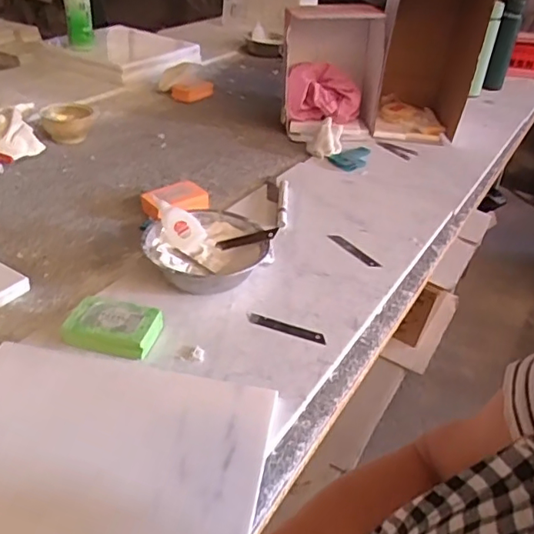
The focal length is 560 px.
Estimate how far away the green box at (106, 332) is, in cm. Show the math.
Opposite edges: (66, 317), (158, 336)
Real span ~ 10.6 cm
Apparent span = sqrt((158 - 66)**2 + (336 - 317)**2) = 94 px
Distance from the camera = focal length * real span / apparent span = 560 * 10.6 / 94 = 63.1 cm
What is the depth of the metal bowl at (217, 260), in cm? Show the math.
Opposite edges: (141, 248), (269, 248)
Real span ~ 17.1 cm
Apparent span = 269 - 141 = 128 px
Distance from the camera = focal length * real span / apparent span = 560 * 17.1 / 128 = 74.8 cm
